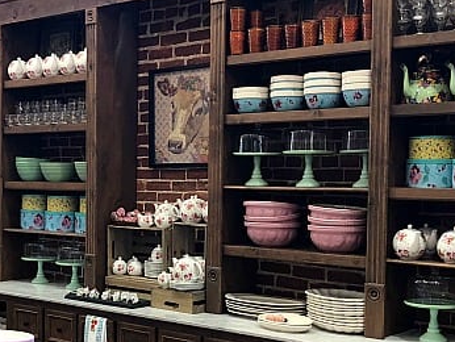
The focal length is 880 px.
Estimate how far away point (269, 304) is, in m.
4.379
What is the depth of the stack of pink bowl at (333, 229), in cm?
407.4
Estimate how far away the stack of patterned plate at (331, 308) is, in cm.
401.6
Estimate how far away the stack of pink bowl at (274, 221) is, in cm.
433.2
